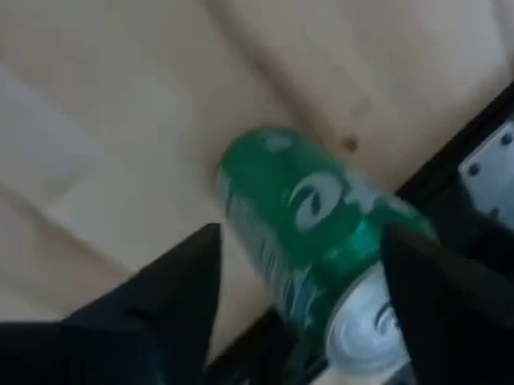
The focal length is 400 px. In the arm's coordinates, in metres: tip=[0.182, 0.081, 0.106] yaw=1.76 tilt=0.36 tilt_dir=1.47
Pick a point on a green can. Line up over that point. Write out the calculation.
Green can: pixel (321, 246)
Going straight down, the gripper lands at: (200, 111)
Offset right in the image ≈ 0.019 m
Offset up in the image ≈ -0.020 m
Image right, in the arm's axes = (cos(yaw), sin(yaw)) = (cos(1.76), sin(1.76)) = (-0.188, 0.982)
Image up, in the arm's axes = (-sin(yaw), cos(yaw)) = (-0.982, -0.188)
Move = offset right × image right + offset up × image up = 0.019 × (-0.188, 0.982) + (-0.020) × (-0.982, -0.188) = (0.016, 0.022) m
Target = tip + move = (0.182, 0.081) + (0.016, 0.022) = (0.198, 0.103) m
Distance to move = √(0.016² + 0.022²) = 0.027 m
Already lined up (within 0.02 m)? 0.027 ≥ 0.02, so no
